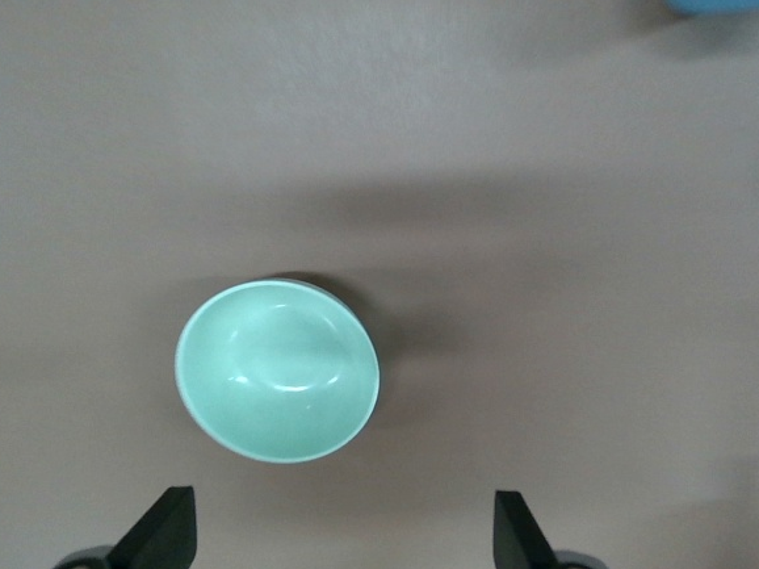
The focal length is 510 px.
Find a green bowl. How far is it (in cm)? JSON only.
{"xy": [279, 367], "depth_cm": 38.6}
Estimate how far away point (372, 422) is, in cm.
41.4
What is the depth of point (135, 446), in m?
0.42
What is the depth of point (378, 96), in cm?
32.5
